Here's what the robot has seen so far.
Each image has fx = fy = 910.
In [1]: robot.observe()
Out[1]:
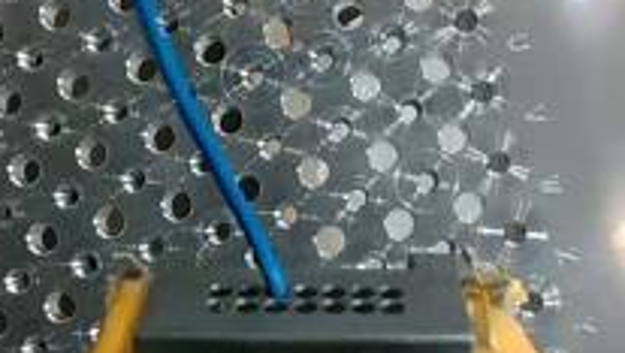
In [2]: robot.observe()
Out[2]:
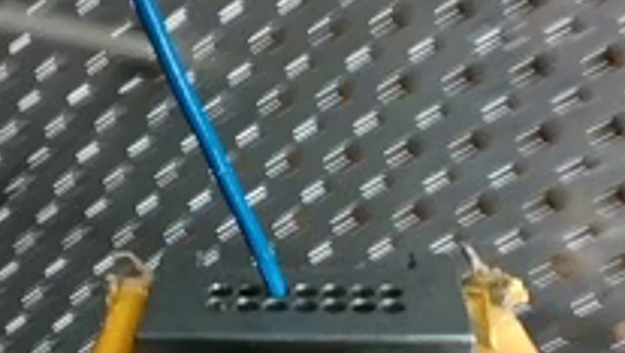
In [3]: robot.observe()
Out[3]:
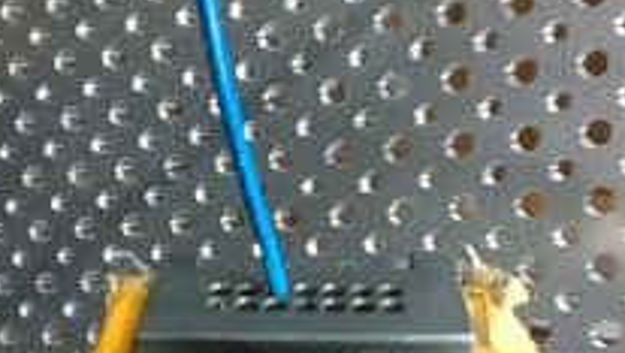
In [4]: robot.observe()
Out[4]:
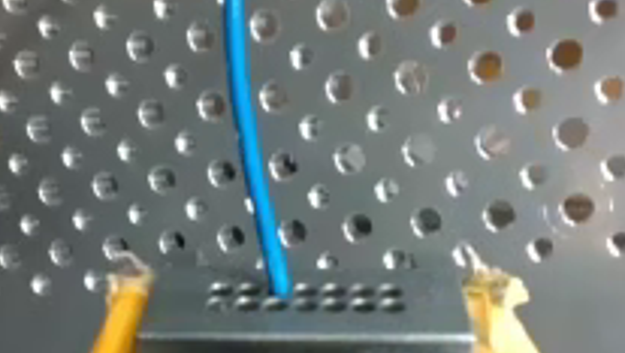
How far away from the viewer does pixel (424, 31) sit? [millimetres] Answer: 253
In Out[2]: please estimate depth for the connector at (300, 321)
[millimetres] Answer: 111
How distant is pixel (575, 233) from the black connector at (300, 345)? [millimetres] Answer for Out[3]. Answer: 205
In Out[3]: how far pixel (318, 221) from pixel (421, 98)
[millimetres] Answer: 56
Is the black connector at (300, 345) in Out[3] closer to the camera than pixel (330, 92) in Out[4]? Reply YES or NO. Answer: YES
